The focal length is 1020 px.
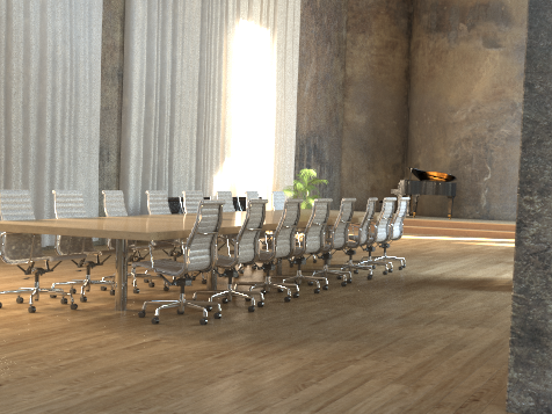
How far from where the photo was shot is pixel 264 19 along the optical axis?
2243 centimetres

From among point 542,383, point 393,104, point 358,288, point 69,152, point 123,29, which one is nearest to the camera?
point 542,383

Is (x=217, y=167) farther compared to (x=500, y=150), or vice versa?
(x=500, y=150)

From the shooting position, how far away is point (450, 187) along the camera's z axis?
2560 cm

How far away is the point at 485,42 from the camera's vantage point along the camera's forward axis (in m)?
26.5

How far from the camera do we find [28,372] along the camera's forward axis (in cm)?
617

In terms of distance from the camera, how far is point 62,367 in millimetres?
6386

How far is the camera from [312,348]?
736cm

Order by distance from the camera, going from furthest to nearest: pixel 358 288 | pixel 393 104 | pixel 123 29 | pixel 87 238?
pixel 393 104
pixel 123 29
pixel 358 288
pixel 87 238

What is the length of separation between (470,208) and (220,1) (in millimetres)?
9703

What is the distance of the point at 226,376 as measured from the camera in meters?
6.23

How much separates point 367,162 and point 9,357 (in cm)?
2225

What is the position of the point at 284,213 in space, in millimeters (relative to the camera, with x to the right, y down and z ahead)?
(90, 72, 10030)

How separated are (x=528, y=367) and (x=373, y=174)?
2318 centimetres

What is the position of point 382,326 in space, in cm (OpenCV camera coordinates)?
(90, 102, 859)

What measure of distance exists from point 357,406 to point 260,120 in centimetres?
1714

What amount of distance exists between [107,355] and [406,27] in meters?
23.4

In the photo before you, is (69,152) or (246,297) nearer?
(246,297)

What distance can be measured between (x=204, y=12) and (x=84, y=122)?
15.2ft

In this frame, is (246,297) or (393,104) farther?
(393,104)

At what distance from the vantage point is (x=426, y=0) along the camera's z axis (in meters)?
27.8

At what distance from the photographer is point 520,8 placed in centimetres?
2624

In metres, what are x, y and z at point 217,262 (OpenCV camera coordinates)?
(-0.52, 0.51, 9.24)
